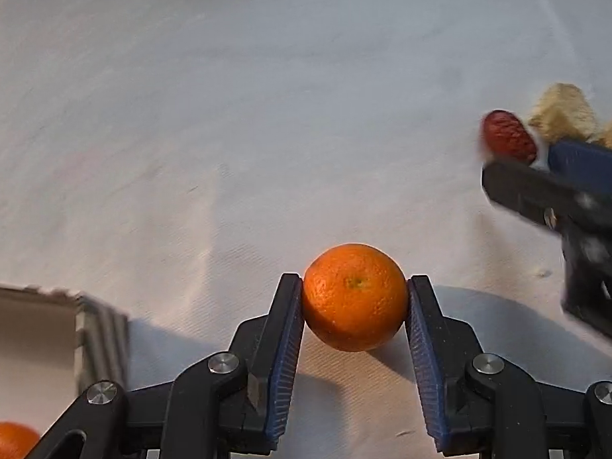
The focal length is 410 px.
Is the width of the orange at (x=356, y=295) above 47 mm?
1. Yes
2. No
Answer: 2.
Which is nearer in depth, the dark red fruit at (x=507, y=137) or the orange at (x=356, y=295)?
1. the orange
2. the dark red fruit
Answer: 1.
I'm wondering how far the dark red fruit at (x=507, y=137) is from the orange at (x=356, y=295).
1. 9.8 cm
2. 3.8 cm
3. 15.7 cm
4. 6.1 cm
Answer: 1.
